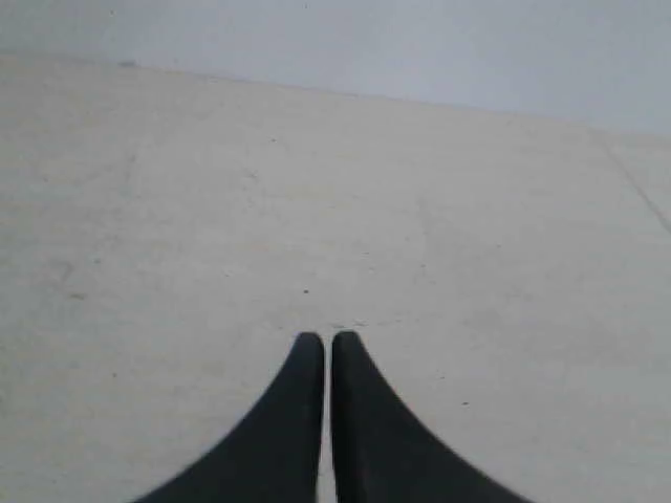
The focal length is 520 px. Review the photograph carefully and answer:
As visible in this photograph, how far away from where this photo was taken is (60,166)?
455mm

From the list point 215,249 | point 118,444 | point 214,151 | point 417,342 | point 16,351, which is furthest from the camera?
point 214,151

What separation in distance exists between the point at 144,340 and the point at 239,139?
10.65 inches

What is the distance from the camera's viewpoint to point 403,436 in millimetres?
75

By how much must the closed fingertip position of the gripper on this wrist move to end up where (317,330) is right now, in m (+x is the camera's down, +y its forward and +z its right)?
(0.035, 0.223, -0.010)

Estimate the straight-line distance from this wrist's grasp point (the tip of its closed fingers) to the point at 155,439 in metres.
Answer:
0.19

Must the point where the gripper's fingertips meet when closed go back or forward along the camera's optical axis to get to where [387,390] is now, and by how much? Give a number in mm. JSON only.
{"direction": "back", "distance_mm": 30}

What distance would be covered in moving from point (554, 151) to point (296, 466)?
621 mm

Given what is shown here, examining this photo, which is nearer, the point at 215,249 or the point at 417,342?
the point at 417,342

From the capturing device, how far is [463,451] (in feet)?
0.95

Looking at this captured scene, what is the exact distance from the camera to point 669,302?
0.42 m

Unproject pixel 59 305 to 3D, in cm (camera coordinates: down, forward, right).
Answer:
(4.8, 33.1, -17.4)

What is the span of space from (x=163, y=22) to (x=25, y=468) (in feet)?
1.68

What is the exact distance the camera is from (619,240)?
0.48m

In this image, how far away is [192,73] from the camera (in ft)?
2.14

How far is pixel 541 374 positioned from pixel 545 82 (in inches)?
17.70

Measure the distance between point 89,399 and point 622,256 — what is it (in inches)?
16.96

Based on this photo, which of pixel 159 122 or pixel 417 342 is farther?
pixel 159 122

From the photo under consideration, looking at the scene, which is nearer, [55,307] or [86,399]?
[86,399]

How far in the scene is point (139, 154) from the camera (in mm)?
486

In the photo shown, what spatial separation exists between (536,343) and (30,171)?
42.5 centimetres

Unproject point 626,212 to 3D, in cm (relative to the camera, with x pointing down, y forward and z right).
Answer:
(-1.8, 52.3, 29.4)

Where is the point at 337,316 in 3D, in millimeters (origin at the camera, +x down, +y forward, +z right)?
(60, 356, 2)

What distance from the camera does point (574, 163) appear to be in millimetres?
593

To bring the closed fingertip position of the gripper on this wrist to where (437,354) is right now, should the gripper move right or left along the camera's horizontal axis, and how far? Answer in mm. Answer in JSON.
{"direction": "right", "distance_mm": 69}

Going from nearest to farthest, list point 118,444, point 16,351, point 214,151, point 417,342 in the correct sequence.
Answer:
point 118,444, point 16,351, point 417,342, point 214,151

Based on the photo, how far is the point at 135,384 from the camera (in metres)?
0.29
